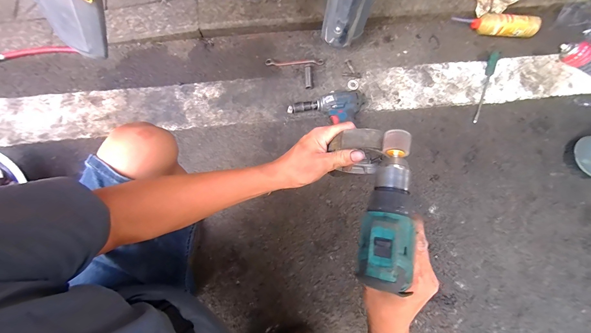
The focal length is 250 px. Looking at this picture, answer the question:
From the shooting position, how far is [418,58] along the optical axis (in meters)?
0.838

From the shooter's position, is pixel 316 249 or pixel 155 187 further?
pixel 316 249

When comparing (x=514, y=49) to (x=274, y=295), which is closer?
(x=274, y=295)

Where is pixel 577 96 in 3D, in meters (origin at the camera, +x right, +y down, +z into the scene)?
(0.920, -0.229, 0.816)

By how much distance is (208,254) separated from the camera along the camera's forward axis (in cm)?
68.9

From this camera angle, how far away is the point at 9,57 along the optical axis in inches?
30.75

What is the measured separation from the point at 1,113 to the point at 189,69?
1.822ft

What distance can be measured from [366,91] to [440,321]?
699 mm

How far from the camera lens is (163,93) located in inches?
30.57

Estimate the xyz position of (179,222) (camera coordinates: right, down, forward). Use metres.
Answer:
(-0.159, 0.076, 0.341)

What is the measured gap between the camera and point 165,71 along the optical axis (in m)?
0.795

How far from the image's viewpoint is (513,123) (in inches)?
31.18

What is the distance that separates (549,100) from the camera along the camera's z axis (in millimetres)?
808

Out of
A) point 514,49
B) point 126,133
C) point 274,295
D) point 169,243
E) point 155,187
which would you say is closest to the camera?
point 155,187

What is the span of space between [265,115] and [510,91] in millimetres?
797

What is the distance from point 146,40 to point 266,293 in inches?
33.72

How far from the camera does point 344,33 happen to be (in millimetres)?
721

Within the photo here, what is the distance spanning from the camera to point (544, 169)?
2.505 ft

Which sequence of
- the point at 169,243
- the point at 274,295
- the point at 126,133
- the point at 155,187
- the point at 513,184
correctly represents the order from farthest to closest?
the point at 513,184 > the point at 274,295 > the point at 169,243 > the point at 126,133 > the point at 155,187

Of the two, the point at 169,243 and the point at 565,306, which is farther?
the point at 565,306

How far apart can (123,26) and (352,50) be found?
2.466ft

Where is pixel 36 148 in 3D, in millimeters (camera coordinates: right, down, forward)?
(-766, -54, 740)

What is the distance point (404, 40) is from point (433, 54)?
10.9 cm
